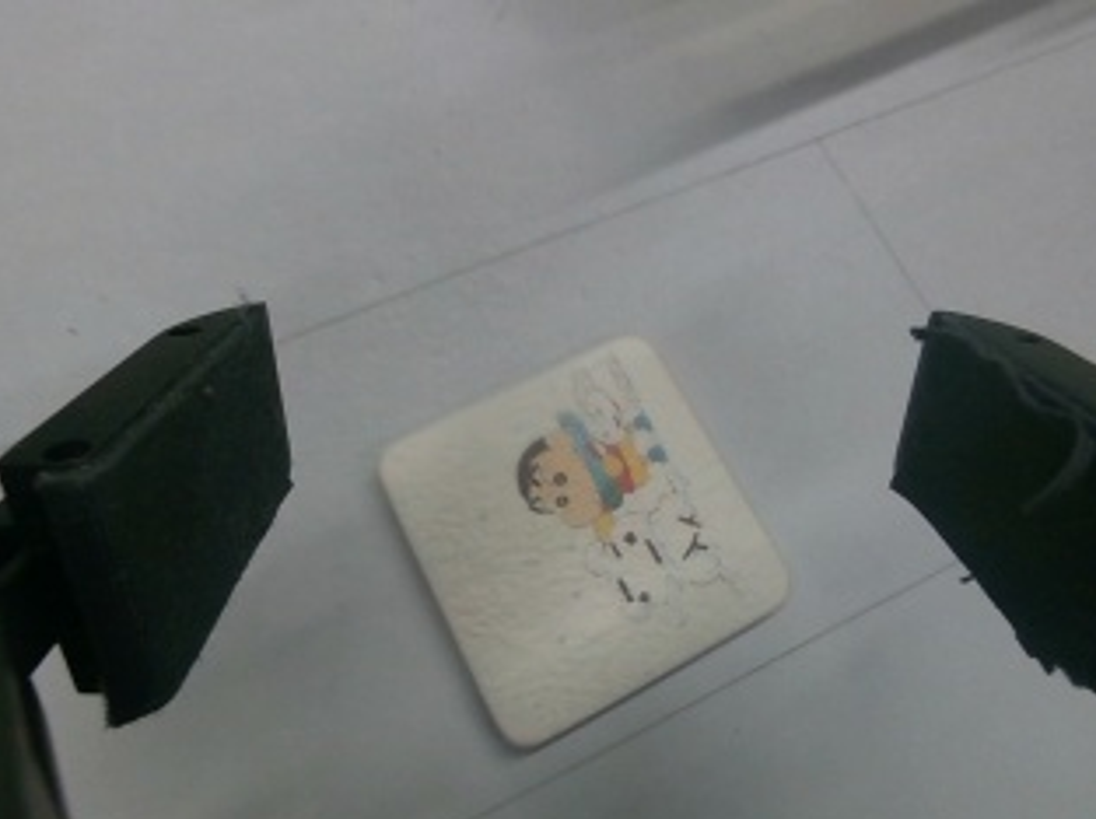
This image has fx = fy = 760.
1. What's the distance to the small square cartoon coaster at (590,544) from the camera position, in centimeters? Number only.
13.4
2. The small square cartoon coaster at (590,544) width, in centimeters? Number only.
5.7
